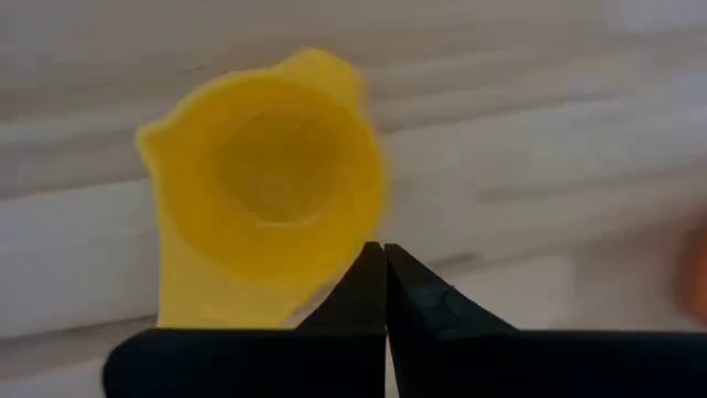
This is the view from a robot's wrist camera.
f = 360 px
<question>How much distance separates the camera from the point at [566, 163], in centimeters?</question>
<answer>16.6</answer>
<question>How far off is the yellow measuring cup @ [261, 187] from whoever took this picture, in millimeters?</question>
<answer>141</answer>
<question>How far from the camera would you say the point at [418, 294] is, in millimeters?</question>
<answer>73</answer>
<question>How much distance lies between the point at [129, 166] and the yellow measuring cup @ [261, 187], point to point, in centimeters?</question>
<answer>4.6</answer>
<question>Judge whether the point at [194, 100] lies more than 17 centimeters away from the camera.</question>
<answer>Nope</answer>
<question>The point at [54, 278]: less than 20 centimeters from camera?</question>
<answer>Yep</answer>
